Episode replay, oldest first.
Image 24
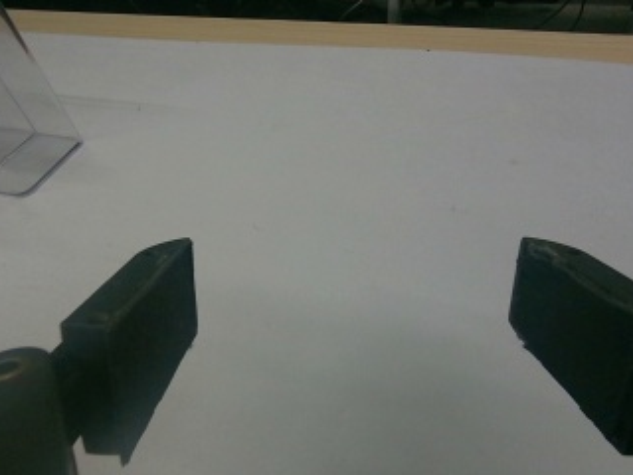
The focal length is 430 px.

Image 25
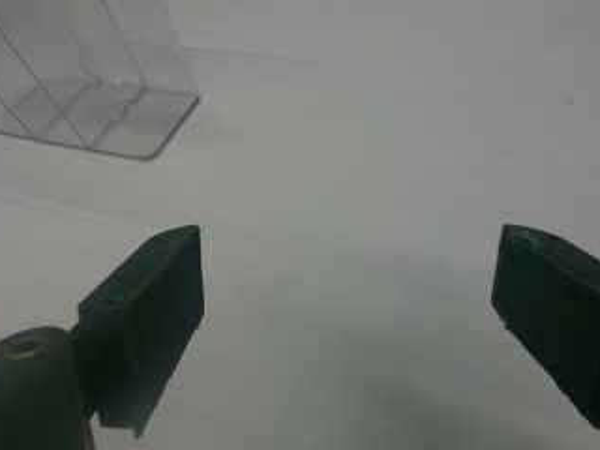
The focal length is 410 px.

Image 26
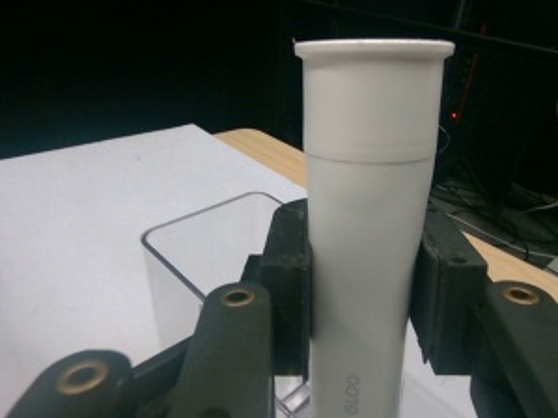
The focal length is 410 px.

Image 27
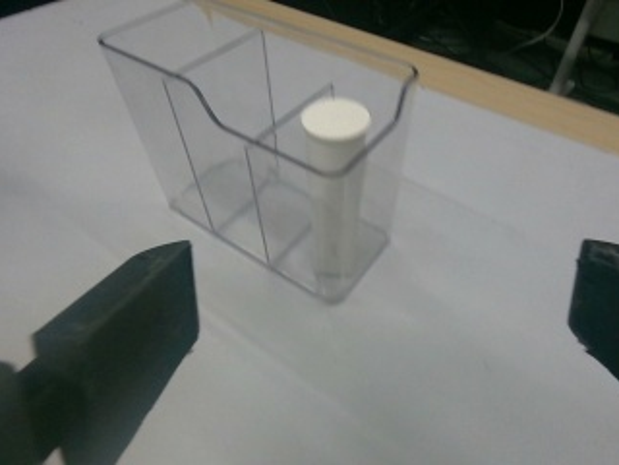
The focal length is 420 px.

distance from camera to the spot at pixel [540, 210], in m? 0.245
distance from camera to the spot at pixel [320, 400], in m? 0.181
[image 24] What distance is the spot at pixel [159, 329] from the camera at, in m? 0.078
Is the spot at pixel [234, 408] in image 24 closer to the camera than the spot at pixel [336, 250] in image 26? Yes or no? no
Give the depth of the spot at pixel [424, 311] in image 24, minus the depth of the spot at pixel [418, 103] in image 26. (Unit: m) 0.115
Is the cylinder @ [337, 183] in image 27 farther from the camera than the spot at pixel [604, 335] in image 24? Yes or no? yes
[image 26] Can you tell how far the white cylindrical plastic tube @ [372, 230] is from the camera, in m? 0.076
